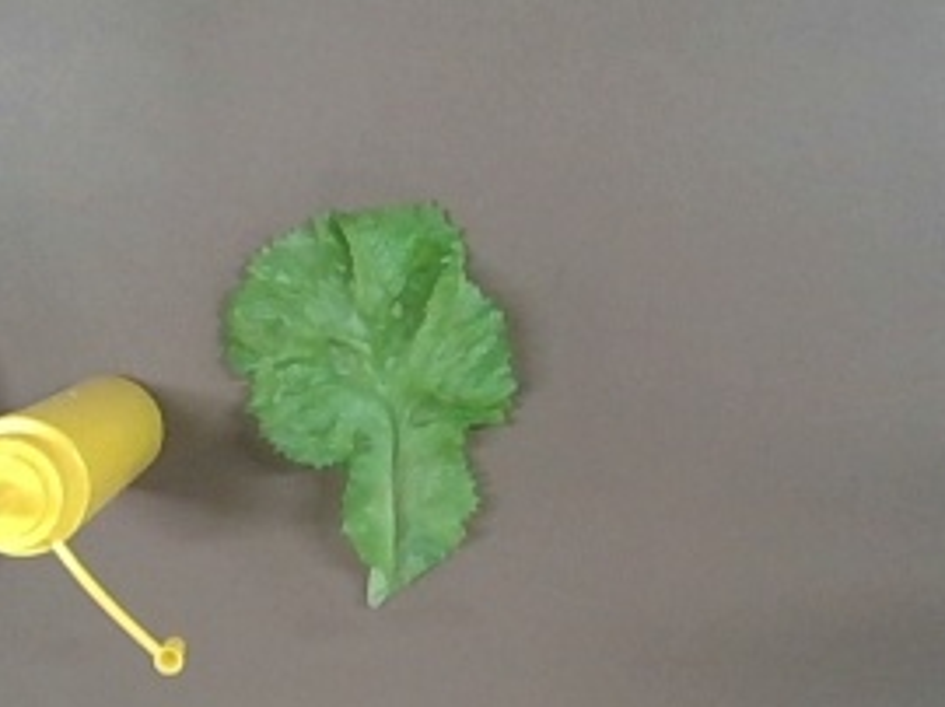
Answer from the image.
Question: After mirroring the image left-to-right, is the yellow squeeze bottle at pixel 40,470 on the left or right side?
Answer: Right

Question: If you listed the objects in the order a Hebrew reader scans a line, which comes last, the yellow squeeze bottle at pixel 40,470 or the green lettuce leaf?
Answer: The yellow squeeze bottle

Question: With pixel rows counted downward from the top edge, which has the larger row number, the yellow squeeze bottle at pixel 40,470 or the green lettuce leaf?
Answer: The yellow squeeze bottle

